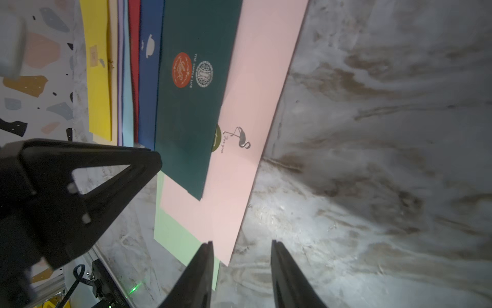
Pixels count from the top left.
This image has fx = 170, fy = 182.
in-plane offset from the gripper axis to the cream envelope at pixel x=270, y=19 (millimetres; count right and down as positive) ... +19, -112
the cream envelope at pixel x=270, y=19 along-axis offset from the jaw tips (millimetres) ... 88
